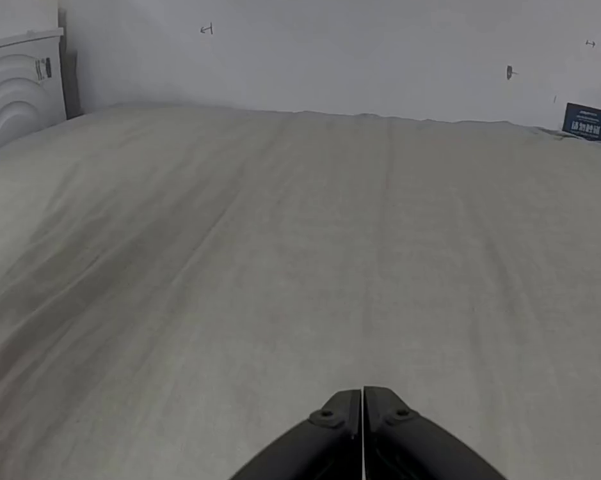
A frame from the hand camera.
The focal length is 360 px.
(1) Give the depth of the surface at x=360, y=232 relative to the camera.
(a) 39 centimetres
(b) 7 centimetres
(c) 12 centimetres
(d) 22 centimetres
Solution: a
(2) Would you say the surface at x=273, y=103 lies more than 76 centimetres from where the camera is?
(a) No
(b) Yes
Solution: b
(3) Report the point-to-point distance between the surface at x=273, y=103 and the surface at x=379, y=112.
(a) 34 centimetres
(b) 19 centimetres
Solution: a
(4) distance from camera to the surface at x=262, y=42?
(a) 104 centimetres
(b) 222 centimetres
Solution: a
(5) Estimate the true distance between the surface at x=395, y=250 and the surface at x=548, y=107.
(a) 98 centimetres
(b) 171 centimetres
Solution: a
